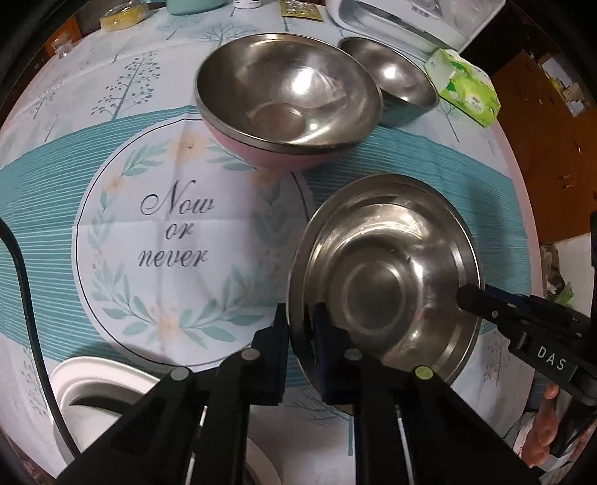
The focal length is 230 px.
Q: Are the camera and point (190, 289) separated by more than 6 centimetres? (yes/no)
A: Yes
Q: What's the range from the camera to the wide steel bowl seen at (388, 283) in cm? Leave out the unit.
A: 16.1
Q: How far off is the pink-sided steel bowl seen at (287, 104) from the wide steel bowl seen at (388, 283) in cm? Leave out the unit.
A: 15.2
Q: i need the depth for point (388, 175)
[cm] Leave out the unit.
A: 12.5
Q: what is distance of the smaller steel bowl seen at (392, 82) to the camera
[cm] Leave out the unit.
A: 17.2
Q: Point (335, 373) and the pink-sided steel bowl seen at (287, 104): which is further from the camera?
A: pink-sided steel bowl seen at (287, 104)
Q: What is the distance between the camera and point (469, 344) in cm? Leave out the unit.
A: 11.9
